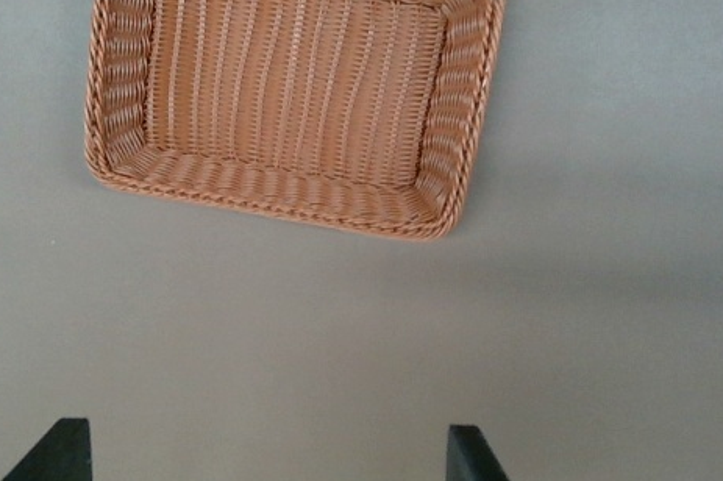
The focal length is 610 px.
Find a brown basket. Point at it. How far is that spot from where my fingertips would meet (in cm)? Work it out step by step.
Where the fingertips would meet: at (269, 457), depth ~ 16.4 cm
Brown basket: at (291, 72), depth ~ 57.7 cm
Ahead = object depth - fingertip depth = 57.7 - 16.4 = 41.3 cm
Right of the fingertips ~ -0.5 cm
Down from the fingertips ~ -21.1 cm
Distance = sqrt(ahead**2 + right**2 + down**2) = sqrt(41.3**2 + (-0.5)**2 + (-21.1)**2) = 46.4 cm
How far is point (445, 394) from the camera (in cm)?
65.6
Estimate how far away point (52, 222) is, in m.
0.625
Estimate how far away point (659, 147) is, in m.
0.589
